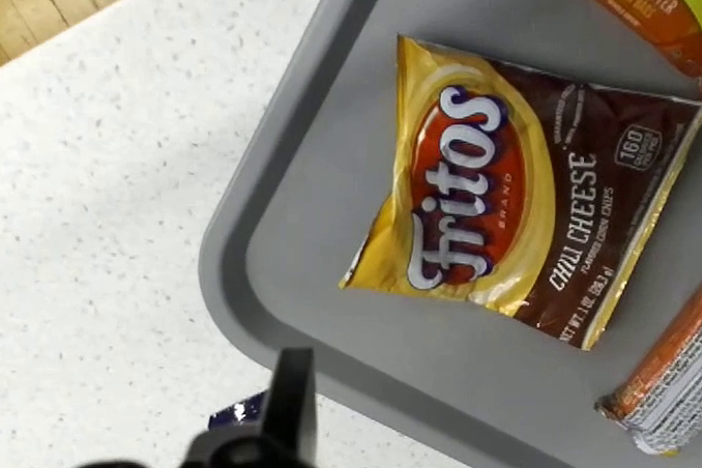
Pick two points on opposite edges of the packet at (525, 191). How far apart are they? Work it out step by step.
Physical size ≈ 11.5 cm
Edge pixels: (498, 311), (553, 74)
Size in pixels = √((553 − 498)² + (311 − 74)²) = 243 px
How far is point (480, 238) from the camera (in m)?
0.344
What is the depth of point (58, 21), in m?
1.182
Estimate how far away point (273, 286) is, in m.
0.381
